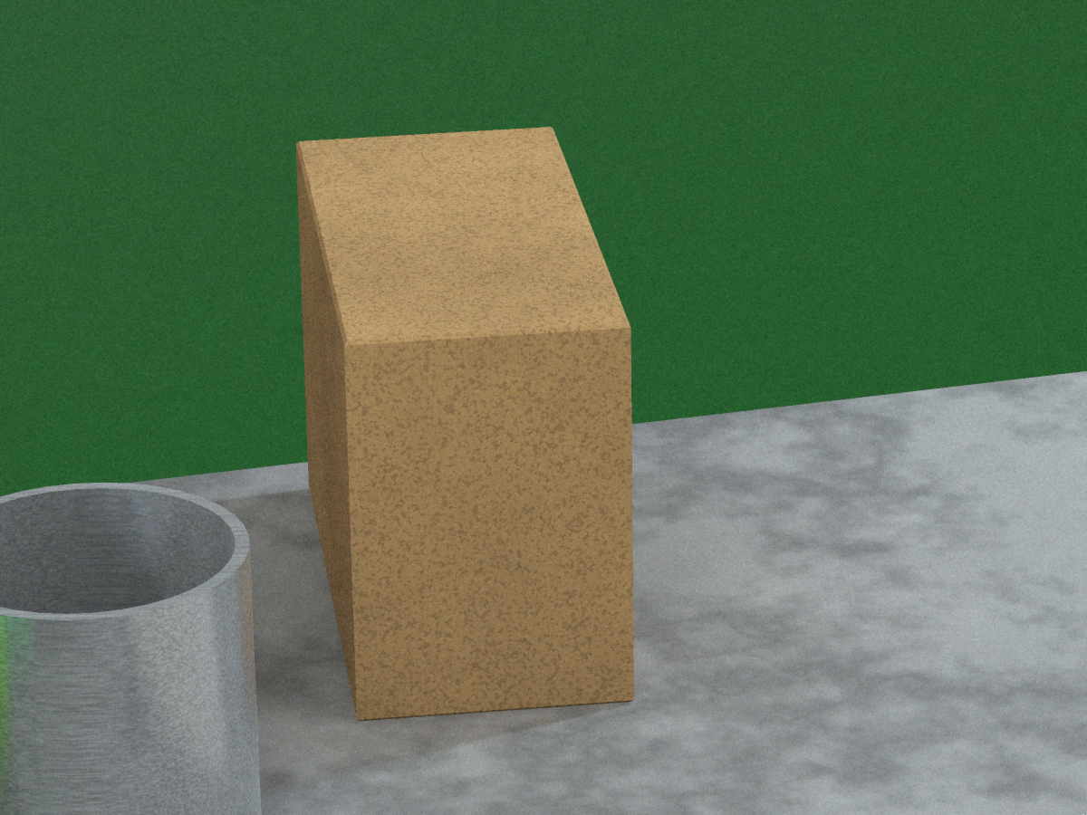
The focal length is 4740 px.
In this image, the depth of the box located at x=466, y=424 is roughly 105 cm.
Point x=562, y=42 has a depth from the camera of 357 cm.
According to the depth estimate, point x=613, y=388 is 105 cm from the camera.
